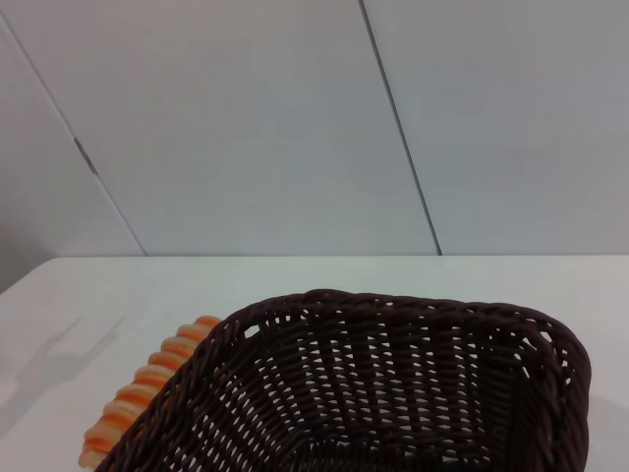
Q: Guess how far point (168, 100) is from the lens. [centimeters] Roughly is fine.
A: about 49 cm
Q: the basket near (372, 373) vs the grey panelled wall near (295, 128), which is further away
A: the grey panelled wall
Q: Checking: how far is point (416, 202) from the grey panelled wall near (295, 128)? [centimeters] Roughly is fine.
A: about 11 cm
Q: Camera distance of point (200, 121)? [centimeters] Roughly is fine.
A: about 49 cm
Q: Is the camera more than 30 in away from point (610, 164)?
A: no
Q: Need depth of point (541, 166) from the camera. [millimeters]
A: about 380 mm
